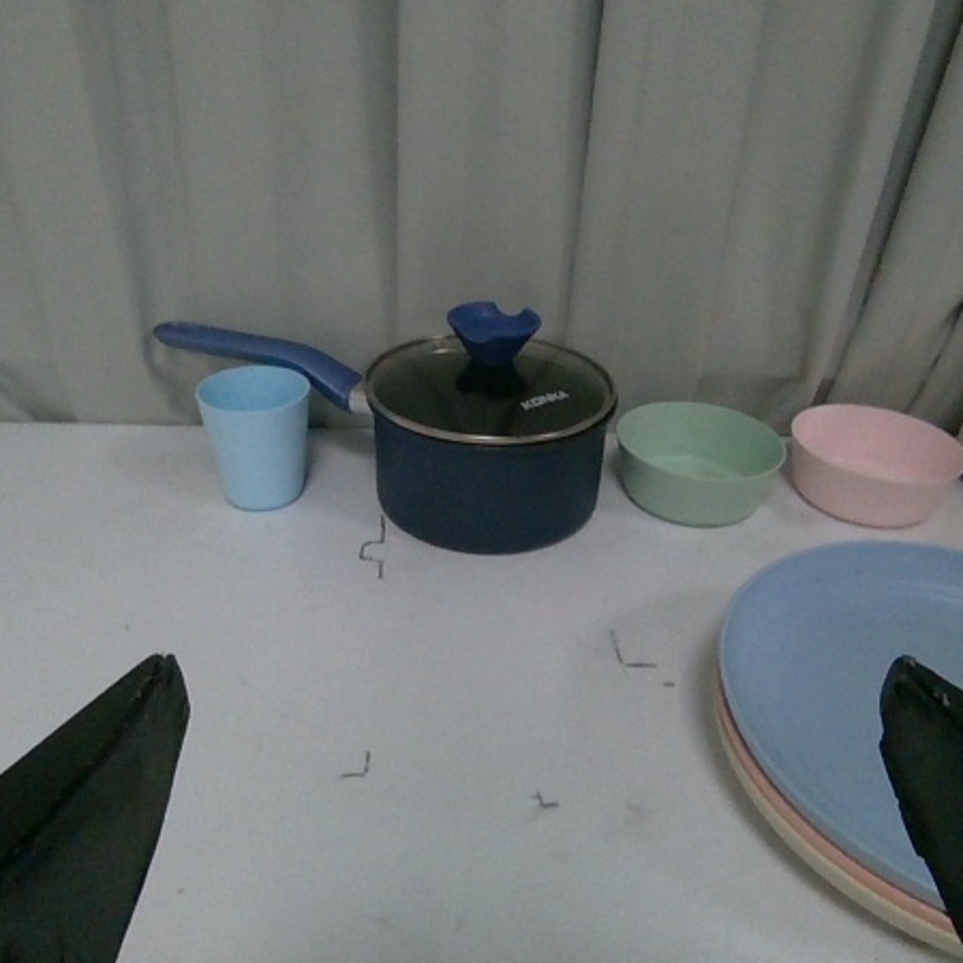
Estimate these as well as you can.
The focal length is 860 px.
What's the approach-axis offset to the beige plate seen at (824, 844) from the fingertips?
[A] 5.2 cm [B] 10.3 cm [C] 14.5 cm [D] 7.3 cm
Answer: [C] 14.5 cm
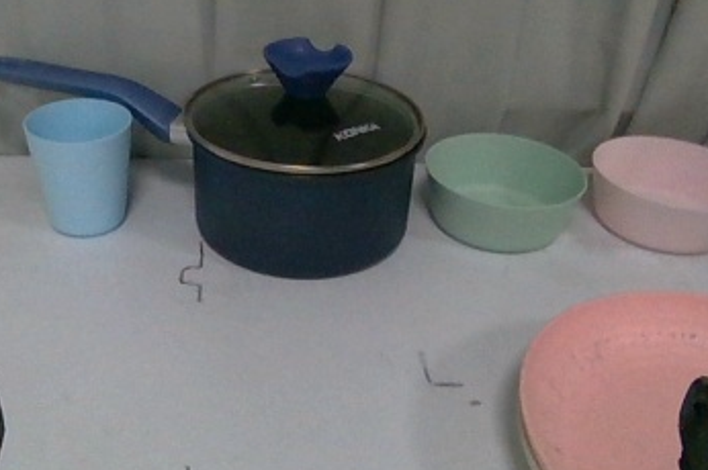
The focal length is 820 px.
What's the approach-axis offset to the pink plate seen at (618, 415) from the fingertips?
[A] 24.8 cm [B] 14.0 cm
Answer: [A] 24.8 cm
